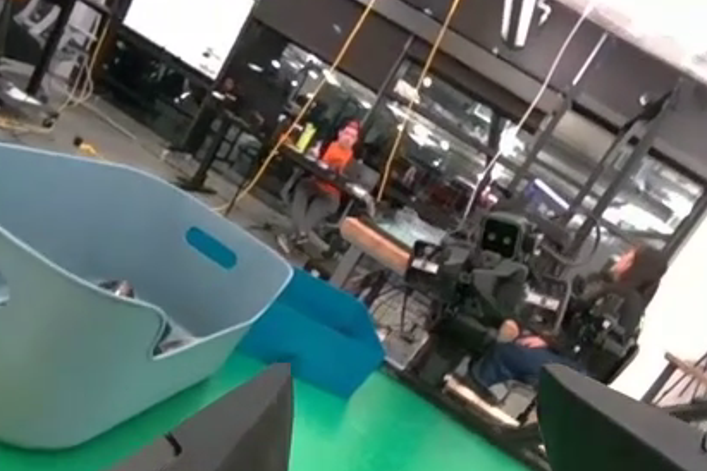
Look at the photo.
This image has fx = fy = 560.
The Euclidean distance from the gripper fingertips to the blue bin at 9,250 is 24 cm.
